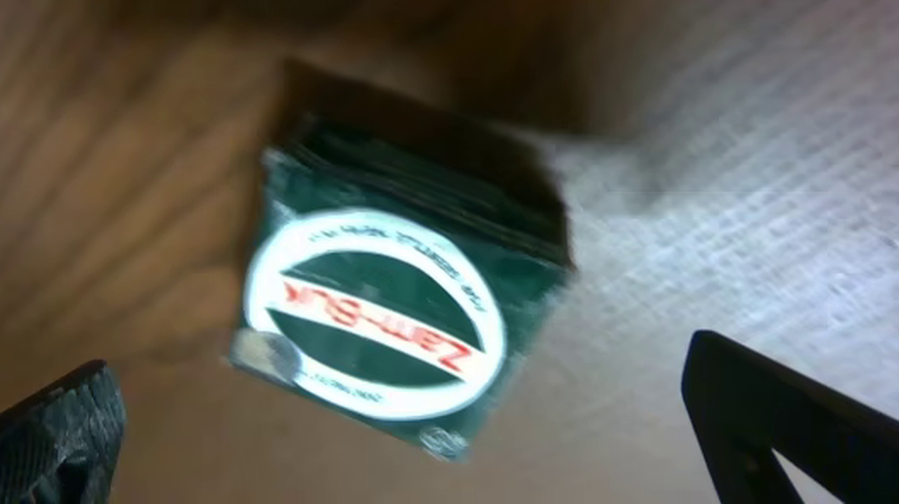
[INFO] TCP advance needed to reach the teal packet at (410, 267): 1 inch.
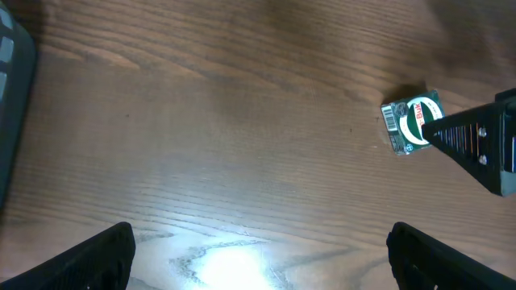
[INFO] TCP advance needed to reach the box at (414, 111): 9 inches.
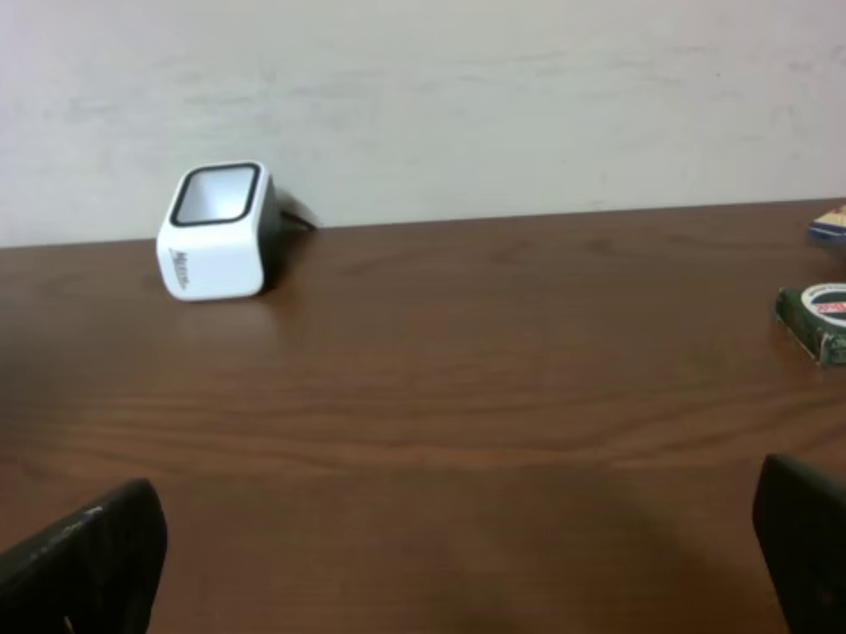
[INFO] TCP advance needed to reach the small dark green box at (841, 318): 10 inches.
